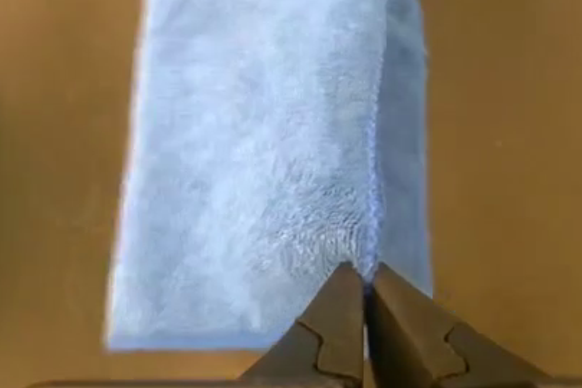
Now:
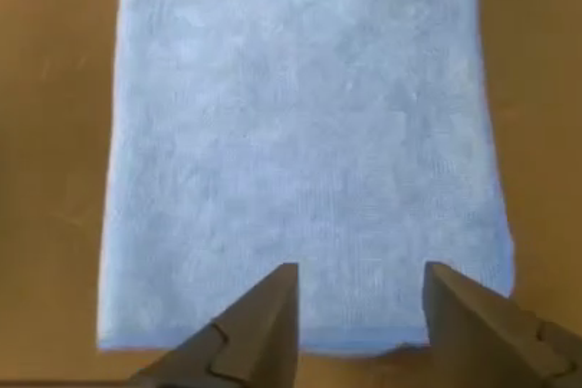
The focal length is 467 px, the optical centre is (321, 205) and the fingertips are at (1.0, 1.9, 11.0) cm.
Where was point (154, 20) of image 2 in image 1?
[171, 44]
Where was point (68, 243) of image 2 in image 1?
[75, 250]
